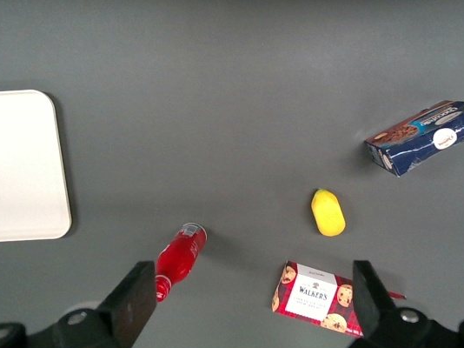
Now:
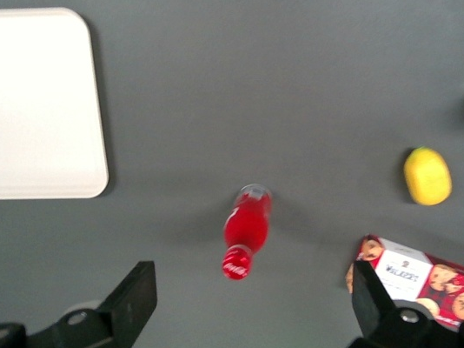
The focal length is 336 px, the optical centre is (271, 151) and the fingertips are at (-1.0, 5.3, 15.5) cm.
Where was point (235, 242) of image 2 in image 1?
[160, 272]
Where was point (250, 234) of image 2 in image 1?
[174, 266]
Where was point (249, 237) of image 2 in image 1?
[172, 269]
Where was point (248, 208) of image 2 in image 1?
[177, 244]
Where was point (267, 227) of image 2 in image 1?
[193, 259]
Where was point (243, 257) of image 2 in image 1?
[163, 284]
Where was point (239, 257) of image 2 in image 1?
[160, 285]
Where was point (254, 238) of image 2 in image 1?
[177, 270]
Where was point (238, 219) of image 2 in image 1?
[167, 254]
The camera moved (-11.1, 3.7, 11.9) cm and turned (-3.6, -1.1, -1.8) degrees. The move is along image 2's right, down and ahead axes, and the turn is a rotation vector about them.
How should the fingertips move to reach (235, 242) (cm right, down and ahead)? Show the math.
Same point in image 1: (160, 272)
Lens distortion: small
With the camera's turn undone = (160, 272) rotated by (3.6, 1.1, 1.8) degrees = (166, 245)
Shift in x = 166 - 235 = -69 px
Pixels from centre = 166 - 271 = -105 px
Depth = (focal length * move right - pixels from centre * move ahead) / shift = (336 * (-11.1) - (-105) * 11.9) / (-69) = (-3729.6 - (-1249.5)) / (-69) = -2480.1 / (-69) = 35.9 cm
Right of the camera = (x - centre x) * depth / focal length = (235 - 271) * 35.9 / 336 = -3.8 cm
Down from the camera = (y - centre y) * depth / focal length = (242 - 151) * 35.9 / 336 = 9.7 cm
Offset = (right, down, depth) - fingertips = (-3.8, 9.7, 35.9) - (-1.0, 5.3, 15.5) = (-2.8, 4.4, 20.4) cm
Between the fingers? no
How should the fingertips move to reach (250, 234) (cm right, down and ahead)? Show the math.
Same point in image 1: (174, 266)
Lens distortion: small
With the camera's turn undone = (174, 266) rotated by (3.6, 1.1, 1.8) degrees = (180, 239)
Shift in x = 180 - 250 = -70 px
Pixels from centre = 180 - 271 = -91 px
Depth = (focal length * move right - pixels from centre * move ahead) / shift = (336 * (-11.1) - (-91) * 11.9) / (-70) = (-3729.6 - (-1082.9)) / (-70) = -2646.7 / (-70) = 37.8 cm
Right of the camera = (x - centre x) * depth / focal length = (250 - 271) * 37.8 / 336 = -2.4 cm
Down from the camera = (y - centre y) * depth / focal length = (234 - 151) * 37.8 / 336 = 9.3 cm
Offset = (right, down, depth) - fingertips = (-2.4, 9.3, 37.8) - (-1.0, 5.3, 15.5) = (-1.4, 4.0, 22.3) cm
Between the fingers? no
